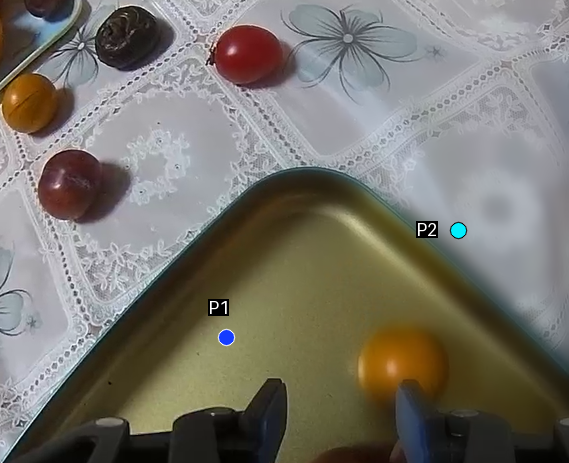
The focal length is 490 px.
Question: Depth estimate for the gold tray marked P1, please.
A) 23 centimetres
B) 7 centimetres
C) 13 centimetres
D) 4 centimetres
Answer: A) 23 centimetres

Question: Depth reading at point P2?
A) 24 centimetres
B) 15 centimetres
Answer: A) 24 centimetres

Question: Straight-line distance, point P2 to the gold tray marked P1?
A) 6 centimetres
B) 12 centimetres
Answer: B) 12 centimetres

